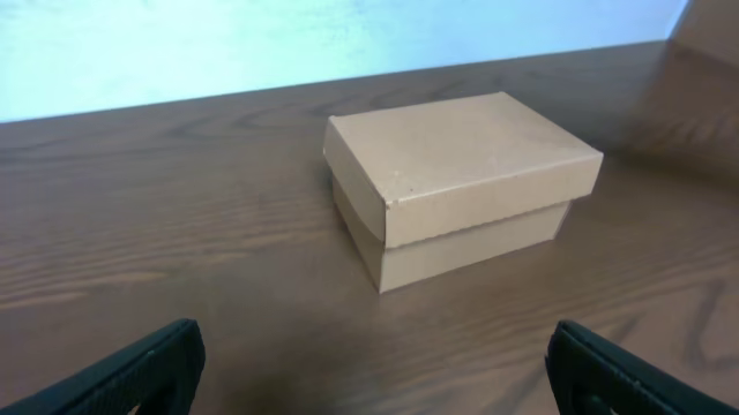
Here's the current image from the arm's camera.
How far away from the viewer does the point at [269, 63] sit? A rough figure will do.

59 centimetres

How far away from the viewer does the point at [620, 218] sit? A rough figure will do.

41 centimetres

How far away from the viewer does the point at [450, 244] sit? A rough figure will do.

31 centimetres

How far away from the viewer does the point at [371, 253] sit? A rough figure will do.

32 centimetres

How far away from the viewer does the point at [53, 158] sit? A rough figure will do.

45 centimetres

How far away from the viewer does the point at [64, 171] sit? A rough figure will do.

44 centimetres

